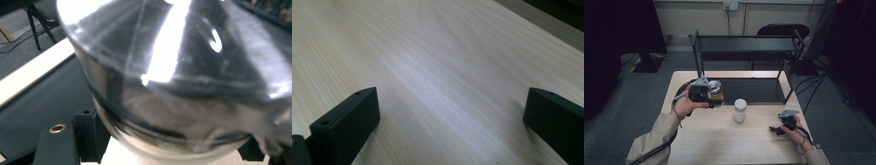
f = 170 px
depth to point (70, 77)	400 millimeters
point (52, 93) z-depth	373 millimeters
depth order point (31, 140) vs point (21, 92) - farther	point (21, 92)
